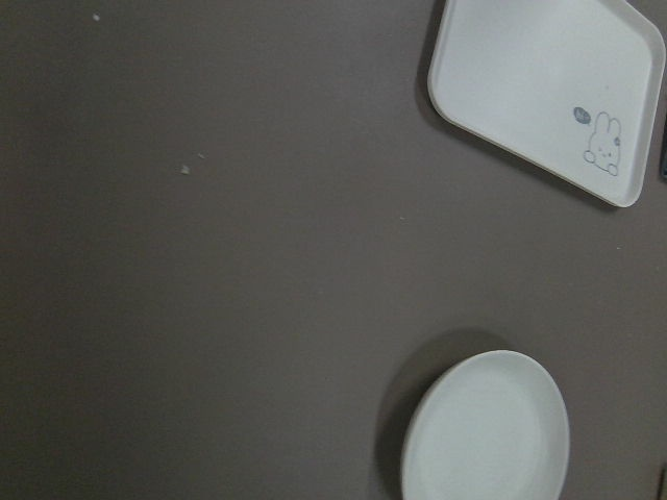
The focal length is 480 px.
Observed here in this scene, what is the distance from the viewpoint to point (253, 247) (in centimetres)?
36.8

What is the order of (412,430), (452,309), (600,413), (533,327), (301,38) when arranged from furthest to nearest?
(600,413), (533,327), (452,309), (412,430), (301,38)

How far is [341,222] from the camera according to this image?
401 mm

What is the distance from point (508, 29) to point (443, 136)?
0.436 ft

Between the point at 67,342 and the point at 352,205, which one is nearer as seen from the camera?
the point at 67,342

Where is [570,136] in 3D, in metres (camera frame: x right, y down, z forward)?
(0.252, -0.124, 0.516)

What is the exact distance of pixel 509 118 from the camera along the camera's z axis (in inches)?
18.72

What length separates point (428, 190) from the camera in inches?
17.31

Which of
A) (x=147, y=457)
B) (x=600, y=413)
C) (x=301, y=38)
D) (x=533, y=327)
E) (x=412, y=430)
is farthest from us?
(x=600, y=413)

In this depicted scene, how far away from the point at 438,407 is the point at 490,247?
16.1cm

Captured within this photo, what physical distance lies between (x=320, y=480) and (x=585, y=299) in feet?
1.152

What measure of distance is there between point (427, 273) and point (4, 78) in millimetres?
346

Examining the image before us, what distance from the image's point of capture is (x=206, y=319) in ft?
1.163

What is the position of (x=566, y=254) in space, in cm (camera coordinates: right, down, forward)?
(25.1, 0.2, 52.4)

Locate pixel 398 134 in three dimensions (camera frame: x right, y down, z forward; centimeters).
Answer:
(5.6, -10.3, 42.3)

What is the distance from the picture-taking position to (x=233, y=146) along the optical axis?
0.359 m

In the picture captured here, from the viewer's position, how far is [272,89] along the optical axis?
1.216ft

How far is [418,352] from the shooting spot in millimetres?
440

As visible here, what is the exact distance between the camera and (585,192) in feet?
1.753

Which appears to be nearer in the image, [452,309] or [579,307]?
[452,309]

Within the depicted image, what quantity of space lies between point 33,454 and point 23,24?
0.888 feet

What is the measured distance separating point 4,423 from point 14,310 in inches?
2.78

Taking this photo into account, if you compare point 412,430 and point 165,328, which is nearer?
point 165,328
